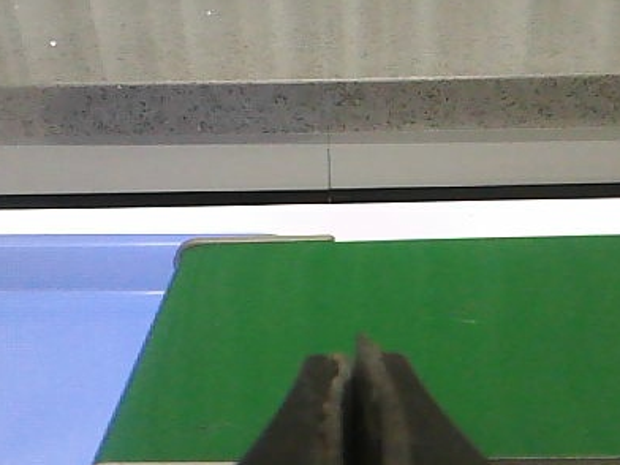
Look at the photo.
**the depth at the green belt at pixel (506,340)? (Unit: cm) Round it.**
31 cm

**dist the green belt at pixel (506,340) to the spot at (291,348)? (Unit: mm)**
86 mm

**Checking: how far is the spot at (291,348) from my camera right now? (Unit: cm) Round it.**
31 cm

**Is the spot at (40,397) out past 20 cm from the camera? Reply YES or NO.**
YES

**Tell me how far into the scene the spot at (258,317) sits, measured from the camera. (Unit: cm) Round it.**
33 cm

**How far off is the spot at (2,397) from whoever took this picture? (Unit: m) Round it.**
0.39 m

